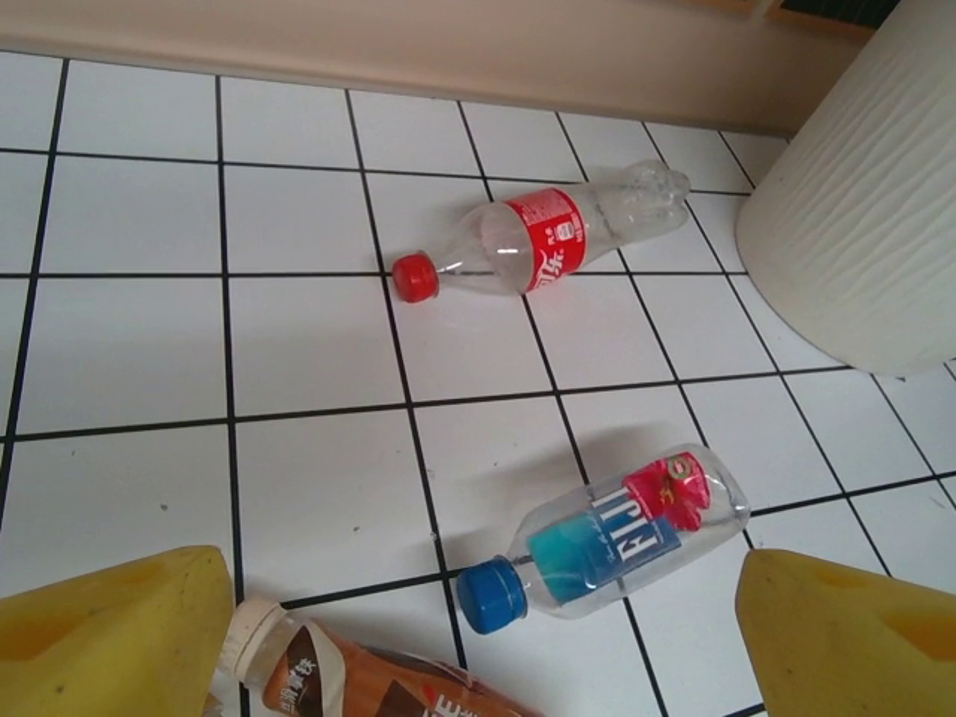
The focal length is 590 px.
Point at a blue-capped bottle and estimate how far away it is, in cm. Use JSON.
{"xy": [616, 534], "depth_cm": 28.4}
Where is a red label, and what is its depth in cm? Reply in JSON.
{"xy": [548, 212], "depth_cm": 39.3}
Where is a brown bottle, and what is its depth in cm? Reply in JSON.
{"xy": [309, 672], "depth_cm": 23.5}
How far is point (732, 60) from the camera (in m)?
0.613
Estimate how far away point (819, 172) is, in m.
0.444
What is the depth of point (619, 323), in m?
0.441
